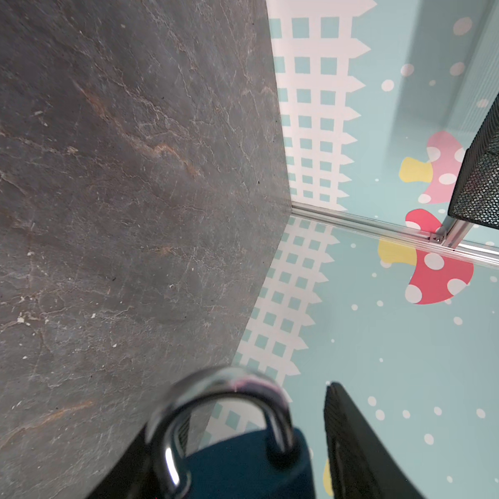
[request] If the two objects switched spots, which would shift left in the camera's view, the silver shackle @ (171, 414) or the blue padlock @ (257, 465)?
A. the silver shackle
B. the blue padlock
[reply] B
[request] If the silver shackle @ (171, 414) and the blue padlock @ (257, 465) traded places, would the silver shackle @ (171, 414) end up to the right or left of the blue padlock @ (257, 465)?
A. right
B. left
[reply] A
